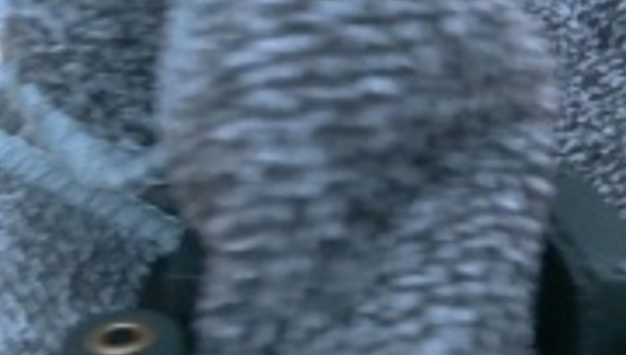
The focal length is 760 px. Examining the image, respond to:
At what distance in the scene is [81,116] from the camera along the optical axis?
96 mm

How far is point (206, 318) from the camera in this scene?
7.2cm

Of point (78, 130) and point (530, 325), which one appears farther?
point (78, 130)

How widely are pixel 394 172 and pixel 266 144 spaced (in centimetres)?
1.2

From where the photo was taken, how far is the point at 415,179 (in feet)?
0.24

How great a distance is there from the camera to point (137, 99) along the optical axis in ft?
0.31

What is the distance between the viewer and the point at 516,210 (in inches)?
2.86

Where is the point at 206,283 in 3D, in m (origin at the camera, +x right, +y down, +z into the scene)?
(-0.010, 0.010, 0.074)

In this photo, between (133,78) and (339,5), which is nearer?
(339,5)

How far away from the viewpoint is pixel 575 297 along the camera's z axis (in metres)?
0.07

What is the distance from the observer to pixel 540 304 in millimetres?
77

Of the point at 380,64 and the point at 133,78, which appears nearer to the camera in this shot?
the point at 380,64

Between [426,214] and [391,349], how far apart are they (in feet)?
0.04

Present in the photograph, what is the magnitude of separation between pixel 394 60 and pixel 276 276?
2.3 centimetres

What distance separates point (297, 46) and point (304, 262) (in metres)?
0.02

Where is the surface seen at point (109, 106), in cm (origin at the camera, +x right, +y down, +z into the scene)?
(-2.5, -0.9, 9.5)

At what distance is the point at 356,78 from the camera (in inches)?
2.73

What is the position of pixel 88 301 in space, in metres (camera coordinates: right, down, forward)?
(-0.027, 0.015, 0.091)

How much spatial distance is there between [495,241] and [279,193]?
21mm

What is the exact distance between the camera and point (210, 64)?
0.237 ft
